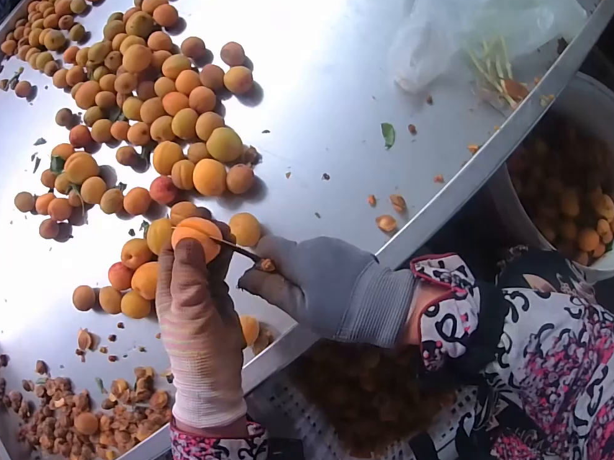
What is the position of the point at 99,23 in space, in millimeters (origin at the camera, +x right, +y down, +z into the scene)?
(-395, -430, 602)

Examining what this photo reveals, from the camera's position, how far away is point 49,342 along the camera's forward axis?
48.0 cm

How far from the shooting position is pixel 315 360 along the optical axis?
2.333 ft

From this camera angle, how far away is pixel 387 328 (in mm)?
254

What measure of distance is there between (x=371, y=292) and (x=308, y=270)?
0.151 ft

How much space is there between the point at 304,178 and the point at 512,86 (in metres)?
0.294

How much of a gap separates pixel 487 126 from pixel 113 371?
0.585 meters

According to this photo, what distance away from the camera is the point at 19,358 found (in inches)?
19.38

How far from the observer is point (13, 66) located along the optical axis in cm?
65.9

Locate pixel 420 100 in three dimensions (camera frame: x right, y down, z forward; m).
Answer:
(0.143, -0.157, 0.436)

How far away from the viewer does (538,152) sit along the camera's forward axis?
0.561 metres

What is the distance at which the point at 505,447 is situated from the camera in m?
0.331

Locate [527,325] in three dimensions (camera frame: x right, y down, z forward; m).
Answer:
(0.161, 0.063, 0.234)

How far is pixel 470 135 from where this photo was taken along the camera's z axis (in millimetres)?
416

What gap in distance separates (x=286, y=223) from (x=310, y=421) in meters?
0.398

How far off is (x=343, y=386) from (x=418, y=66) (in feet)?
1.822

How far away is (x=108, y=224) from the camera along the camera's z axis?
501 millimetres

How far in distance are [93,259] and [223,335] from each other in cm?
33.4
